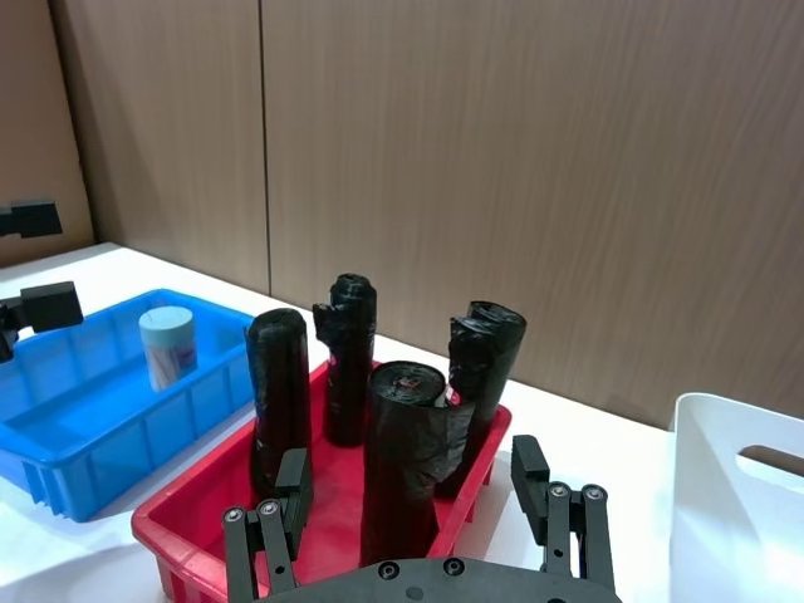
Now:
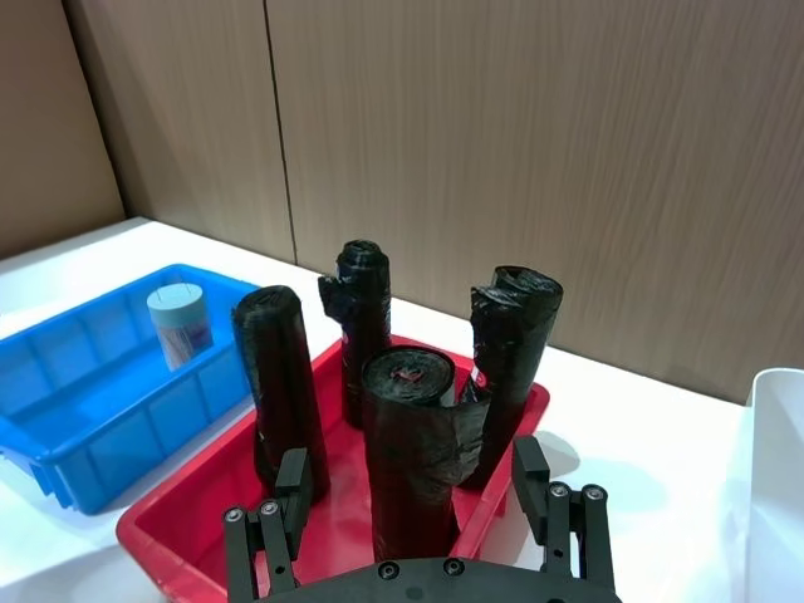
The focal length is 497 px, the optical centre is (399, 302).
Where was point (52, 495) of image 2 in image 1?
[41, 503]
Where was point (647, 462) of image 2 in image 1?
[592, 478]
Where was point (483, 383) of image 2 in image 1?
[456, 402]
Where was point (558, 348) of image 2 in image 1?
[515, 380]
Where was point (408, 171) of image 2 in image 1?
[385, 215]
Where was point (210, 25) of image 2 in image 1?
[206, 71]
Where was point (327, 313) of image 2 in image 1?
[318, 337]
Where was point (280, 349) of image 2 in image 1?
[288, 363]
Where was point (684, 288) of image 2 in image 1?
[621, 328]
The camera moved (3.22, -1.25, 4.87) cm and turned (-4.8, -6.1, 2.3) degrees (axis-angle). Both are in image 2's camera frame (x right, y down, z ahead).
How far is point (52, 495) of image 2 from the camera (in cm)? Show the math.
In image 1: (41, 503)
Lens distortion: small
Without the rotation = (41, 503) rotated by (4.8, 6.1, -2.3) degrees = (131, 457)
Parallax in x = 131 - 52 = 79 px
Pixels from centre = 131 - 399 = -268 px
Depth = (focal length * move right - pixels from centre * move ahead) / parallax = (497 * 3.22 - (-268) * 4.87) / 79 = (1600.34 - (-1305.16)) / 79 = 2905.5 / 79 = 36.8 cm
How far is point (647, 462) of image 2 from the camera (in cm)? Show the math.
In image 1: (592, 478)
Lens distortion: small
Without the rotation = (592, 478) rotated by (4.8, 6.1, -2.3) degrees = (656, 431)
Parallax in y = 431 - 462 = -31 px
Pixels from centre = 431 - 302 = 129 px
Depth = (focal length * move down - pixels from centre * move ahead) / parallax = (497 * (-1.25) - 129 * 4.87) / (-31) = (-621.25 - 628.23) / (-31) = -1249.48 / (-31) = 40.3 cm
